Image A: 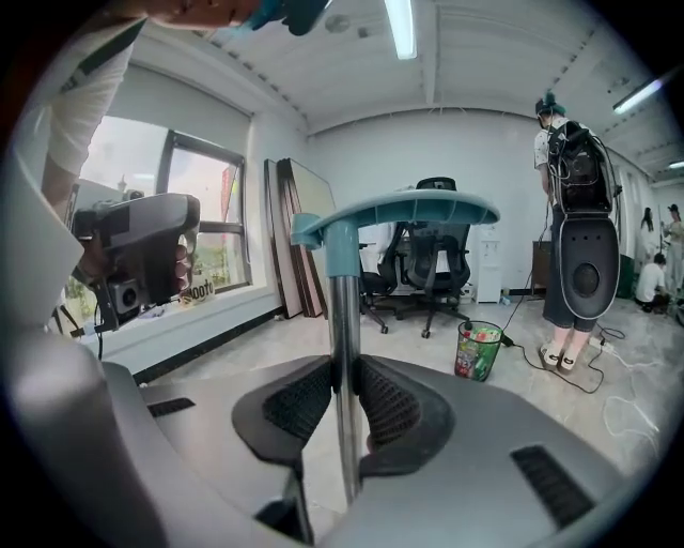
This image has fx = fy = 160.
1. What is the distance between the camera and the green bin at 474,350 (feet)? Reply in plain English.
Relative to the camera, the green bin at 474,350 sits at a depth of 2.1 feet.
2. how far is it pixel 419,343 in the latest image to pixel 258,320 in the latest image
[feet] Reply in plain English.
A straight line from pixel 419,343 in the latest image to pixel 258,320 in the latest image would be 5.1 feet long.
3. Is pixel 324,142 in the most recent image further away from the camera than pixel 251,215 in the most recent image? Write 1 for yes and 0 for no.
1
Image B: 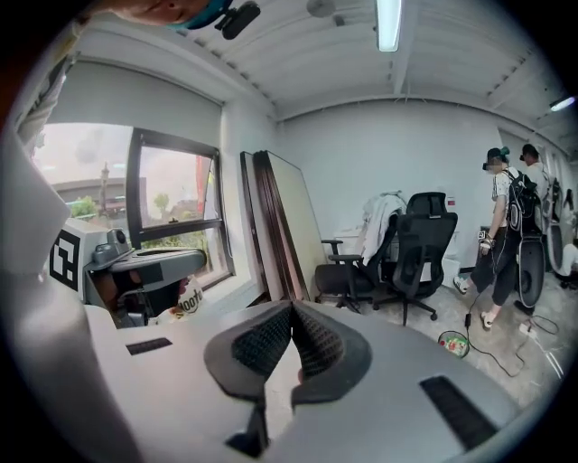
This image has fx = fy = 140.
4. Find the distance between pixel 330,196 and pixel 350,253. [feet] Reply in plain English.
The distance separating pixel 330,196 and pixel 350,253 is roughly 3.2 feet.
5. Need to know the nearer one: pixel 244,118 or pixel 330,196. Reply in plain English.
Pixel 244,118 and pixel 330,196 differ in depth, and the closer of them is pixel 244,118.
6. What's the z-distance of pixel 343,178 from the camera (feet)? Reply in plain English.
Relative to the camera, pixel 343,178 sits at a depth of 6.4 feet.
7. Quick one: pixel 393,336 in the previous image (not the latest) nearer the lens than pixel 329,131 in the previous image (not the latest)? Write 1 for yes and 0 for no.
1
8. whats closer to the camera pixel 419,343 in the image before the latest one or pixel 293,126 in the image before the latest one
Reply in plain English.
Of pixel 419,343 in the image before the latest one and pixel 293,126 in the image before the latest one, the camera is closer to pixel 419,343 in the image before the latest one.
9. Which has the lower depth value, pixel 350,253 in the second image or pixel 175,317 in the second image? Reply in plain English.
When pixel 350,253 in the second image and pixel 175,317 in the second image are compared by distance to the camera, the closer is pixel 175,317 in the second image.
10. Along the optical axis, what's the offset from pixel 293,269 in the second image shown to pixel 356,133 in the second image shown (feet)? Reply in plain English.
Taking pixel 293,269 in the second image shown as the reference, pixel 356,133 in the second image shown is farther away by 0.8 feet.
